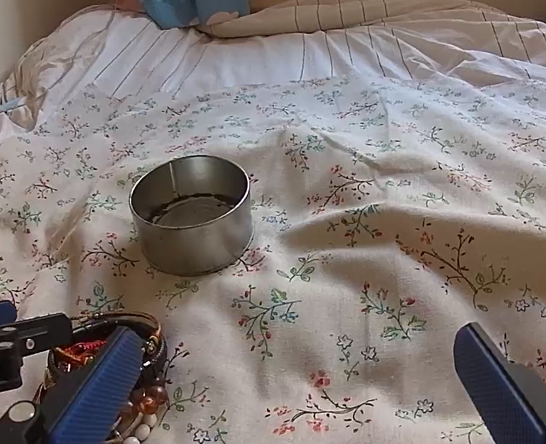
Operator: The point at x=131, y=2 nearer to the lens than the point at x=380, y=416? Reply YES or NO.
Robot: NO.
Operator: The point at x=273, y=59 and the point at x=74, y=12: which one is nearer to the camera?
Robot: The point at x=273, y=59.
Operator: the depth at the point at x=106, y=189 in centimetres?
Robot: 37.6 centimetres.
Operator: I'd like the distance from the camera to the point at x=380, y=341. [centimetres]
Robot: 21.3 centimetres.
